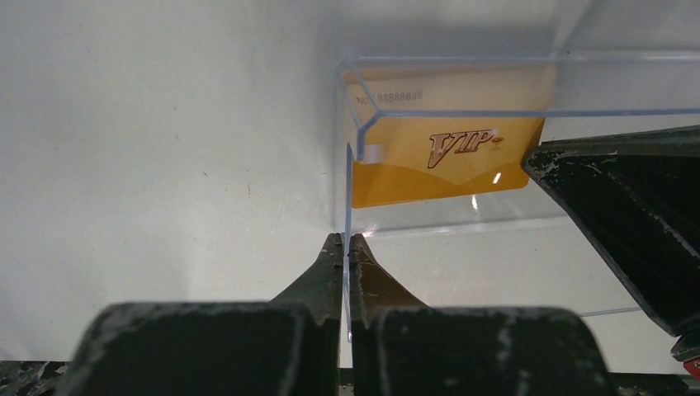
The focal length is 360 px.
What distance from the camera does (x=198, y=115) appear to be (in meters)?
0.138

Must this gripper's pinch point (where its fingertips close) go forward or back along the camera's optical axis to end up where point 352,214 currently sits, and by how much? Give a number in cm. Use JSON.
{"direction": "forward", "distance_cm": 2.8}

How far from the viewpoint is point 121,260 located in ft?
0.562

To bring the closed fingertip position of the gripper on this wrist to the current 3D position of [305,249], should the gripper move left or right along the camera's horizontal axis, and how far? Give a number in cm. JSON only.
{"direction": "left", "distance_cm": 2.3}

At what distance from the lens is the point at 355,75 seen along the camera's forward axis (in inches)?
5.22

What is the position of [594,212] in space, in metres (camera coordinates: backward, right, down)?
(-0.135, 0.092, 0.005)

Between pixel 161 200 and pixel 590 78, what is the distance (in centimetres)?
19.8

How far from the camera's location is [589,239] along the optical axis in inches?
5.41

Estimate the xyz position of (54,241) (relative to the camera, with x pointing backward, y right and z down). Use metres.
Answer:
(-0.159, -0.135, 0.019)

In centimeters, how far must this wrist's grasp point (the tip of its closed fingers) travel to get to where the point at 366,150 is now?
4.0

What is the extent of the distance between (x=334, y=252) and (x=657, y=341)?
0.351m

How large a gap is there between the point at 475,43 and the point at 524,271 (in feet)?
0.496

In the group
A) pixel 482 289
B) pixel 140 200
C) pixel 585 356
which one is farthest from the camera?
pixel 482 289

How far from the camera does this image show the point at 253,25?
12.4 centimetres

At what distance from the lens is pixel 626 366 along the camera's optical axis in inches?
13.06

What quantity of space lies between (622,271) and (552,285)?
123 millimetres

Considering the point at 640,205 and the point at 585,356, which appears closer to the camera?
the point at 585,356

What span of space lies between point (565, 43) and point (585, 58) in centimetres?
1.4

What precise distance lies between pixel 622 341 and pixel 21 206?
0.418 meters

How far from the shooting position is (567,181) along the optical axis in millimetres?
141

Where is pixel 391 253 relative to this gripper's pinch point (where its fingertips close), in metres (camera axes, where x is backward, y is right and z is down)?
(-0.049, 0.023, 0.012)

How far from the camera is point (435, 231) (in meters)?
0.193

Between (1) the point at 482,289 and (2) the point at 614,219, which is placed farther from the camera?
(1) the point at 482,289

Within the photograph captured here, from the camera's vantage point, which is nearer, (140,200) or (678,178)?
(678,178)

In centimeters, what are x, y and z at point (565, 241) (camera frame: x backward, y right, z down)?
(-21.5, 12.9, 2.6)

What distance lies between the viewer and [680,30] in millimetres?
150

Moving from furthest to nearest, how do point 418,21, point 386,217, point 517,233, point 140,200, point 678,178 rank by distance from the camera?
point 517,233, point 386,217, point 140,200, point 418,21, point 678,178
